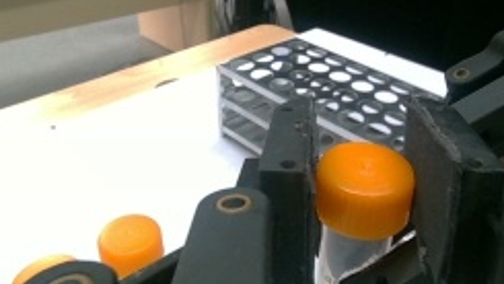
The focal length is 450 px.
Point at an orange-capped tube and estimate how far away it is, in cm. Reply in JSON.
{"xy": [365, 173], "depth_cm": 9.1}
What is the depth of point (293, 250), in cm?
8.2
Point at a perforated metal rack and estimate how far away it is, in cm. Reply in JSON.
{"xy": [286, 71], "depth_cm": 38.1}
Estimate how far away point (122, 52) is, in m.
2.187
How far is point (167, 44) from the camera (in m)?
2.167
